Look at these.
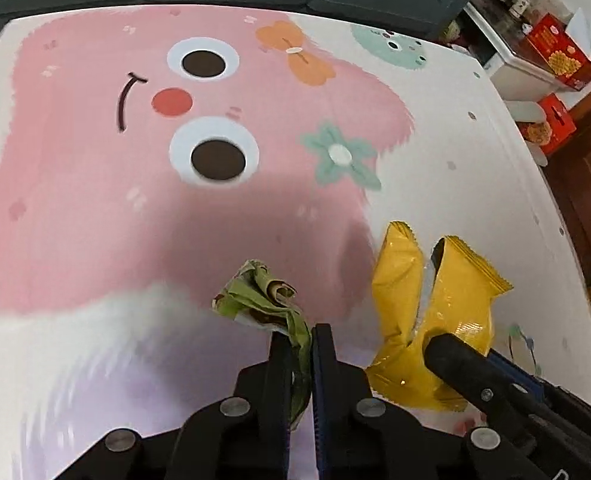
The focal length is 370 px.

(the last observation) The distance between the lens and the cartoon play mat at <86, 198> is 22 cm.
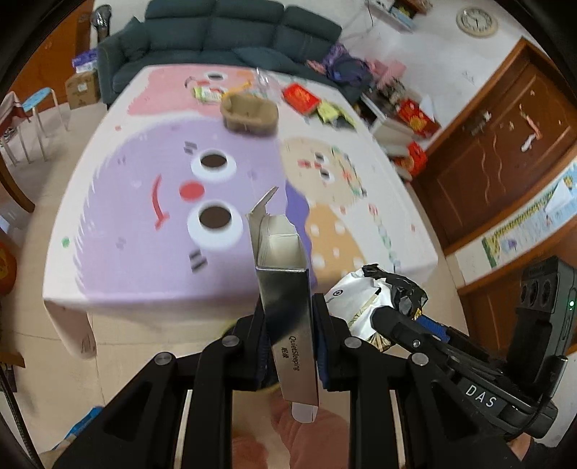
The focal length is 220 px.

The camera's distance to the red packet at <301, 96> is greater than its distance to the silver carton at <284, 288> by 34 cm.
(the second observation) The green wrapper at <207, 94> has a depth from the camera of 35 cm.
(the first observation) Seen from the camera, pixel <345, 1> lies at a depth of 110 cm.
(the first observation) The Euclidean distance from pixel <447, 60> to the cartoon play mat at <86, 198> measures 48 cm.
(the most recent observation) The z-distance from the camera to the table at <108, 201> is 21 cm.
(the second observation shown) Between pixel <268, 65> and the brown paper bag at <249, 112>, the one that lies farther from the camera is pixel <268, 65>.
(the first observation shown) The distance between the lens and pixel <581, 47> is 114 cm.
